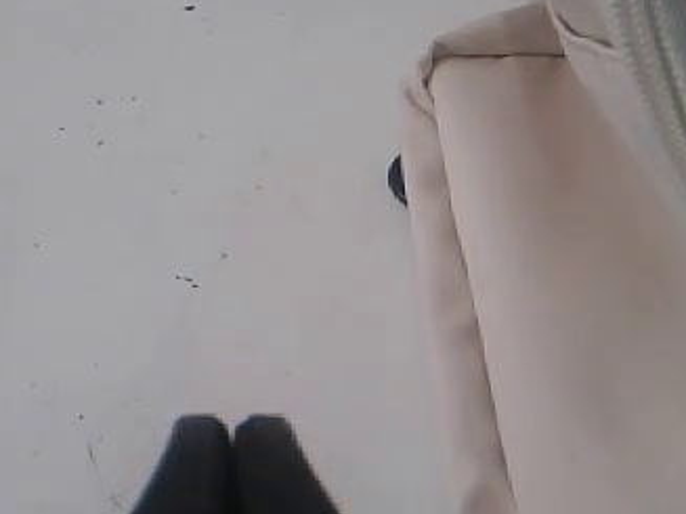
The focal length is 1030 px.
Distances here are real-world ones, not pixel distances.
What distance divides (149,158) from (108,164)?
0.049 ft

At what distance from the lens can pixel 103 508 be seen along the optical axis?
25.7cm

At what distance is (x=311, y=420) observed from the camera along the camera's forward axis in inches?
11.01

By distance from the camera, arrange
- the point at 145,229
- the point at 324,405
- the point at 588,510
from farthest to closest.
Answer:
the point at 145,229 → the point at 324,405 → the point at 588,510

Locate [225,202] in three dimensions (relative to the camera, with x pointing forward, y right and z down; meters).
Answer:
(0.344, -0.039, -0.018)

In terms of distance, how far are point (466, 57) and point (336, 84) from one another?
0.183 ft

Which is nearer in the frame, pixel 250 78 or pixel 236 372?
pixel 236 372

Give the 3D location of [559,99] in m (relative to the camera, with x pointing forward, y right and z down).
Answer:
(0.345, 0.069, -0.051)

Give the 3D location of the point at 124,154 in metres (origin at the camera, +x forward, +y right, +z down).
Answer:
(0.362, -0.078, -0.037)

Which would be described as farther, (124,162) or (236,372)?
(124,162)

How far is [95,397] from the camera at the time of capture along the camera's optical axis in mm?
282

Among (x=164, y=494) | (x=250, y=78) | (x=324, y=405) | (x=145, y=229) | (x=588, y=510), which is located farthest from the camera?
(x=250, y=78)

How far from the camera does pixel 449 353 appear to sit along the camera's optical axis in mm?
289

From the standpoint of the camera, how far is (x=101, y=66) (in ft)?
1.322

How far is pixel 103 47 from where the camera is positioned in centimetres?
41.2

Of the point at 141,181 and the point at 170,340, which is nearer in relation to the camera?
the point at 170,340

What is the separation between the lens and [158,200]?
13.52 inches

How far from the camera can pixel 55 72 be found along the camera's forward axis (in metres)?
0.398

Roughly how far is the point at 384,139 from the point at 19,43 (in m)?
0.161

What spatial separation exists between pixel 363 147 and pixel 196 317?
0.099m

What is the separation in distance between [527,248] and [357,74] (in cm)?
13.6

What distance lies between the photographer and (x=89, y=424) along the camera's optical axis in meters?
0.275

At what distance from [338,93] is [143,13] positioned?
10.2 cm
